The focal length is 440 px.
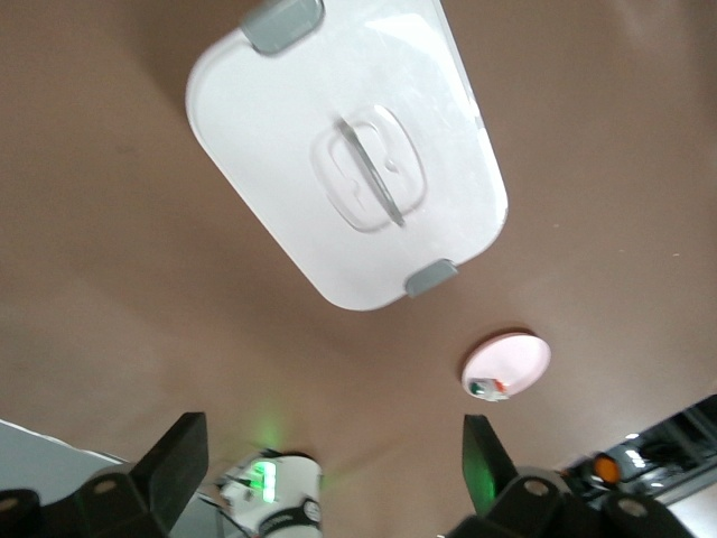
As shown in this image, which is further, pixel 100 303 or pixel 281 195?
pixel 100 303

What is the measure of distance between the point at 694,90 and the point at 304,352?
2.334 ft

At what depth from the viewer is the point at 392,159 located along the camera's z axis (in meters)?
0.421

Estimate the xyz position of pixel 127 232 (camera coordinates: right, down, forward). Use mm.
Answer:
(-311, -55, 571)

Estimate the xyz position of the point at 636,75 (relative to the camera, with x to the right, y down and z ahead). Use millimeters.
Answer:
(373, -269, 583)

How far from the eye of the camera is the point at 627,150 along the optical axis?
0.648 metres

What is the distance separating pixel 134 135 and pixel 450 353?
0.633 m

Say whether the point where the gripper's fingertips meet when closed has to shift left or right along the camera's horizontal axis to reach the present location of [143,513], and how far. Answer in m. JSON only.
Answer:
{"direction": "left", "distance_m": 0.035}

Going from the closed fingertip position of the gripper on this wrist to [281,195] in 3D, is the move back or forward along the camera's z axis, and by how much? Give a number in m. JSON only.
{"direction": "forward", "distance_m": 0.257}

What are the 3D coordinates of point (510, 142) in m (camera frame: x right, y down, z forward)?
(0.207, -0.182, 0.603)

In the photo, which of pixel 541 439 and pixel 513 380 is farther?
pixel 541 439

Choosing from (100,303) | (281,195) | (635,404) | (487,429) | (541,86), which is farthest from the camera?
(635,404)

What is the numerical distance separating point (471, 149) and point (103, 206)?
0.452 m

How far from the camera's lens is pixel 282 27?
0.336 meters

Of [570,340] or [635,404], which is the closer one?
[570,340]

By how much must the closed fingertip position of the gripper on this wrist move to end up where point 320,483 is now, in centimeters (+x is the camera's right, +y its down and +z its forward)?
(-8.6, 42.9, 84.8)

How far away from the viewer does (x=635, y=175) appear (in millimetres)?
678

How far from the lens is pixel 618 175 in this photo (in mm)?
670

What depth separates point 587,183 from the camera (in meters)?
0.668

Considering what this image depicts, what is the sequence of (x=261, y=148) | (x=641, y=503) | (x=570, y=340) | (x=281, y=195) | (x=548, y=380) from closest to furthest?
(x=641, y=503)
(x=261, y=148)
(x=281, y=195)
(x=570, y=340)
(x=548, y=380)

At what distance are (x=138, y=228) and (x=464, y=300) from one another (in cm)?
52.2

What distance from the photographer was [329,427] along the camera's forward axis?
89.7 centimetres

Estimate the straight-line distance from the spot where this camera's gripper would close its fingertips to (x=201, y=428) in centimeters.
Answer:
4.9

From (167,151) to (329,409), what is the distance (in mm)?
565

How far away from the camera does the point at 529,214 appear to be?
0.680m

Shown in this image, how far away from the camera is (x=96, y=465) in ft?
2.673

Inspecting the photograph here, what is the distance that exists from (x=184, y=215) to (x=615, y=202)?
26.04 inches
